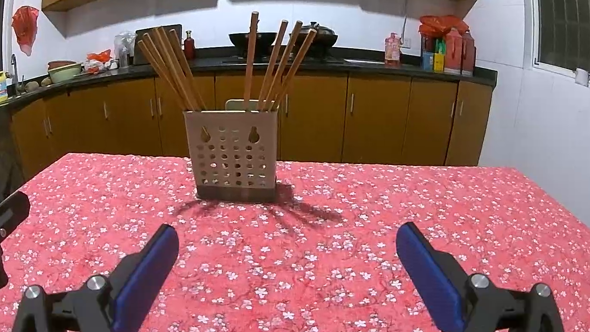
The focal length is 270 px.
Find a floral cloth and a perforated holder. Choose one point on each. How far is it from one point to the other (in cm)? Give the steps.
Floral cloth: pixel (292, 301), depth ≈ 23.3 cm
Perforated holder: pixel (233, 145), depth ≈ 36.5 cm
Offset in the image plane ≈ 17.7 cm
Depth offset = 36.5 - 23.3 = 13.2 cm
Straight-line distance = √(offset in the image plane² + depth offset²) = √(17.7² + 13.2²) = 22.1 cm
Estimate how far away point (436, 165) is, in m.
1.691
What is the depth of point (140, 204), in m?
0.369
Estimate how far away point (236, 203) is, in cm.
39.6
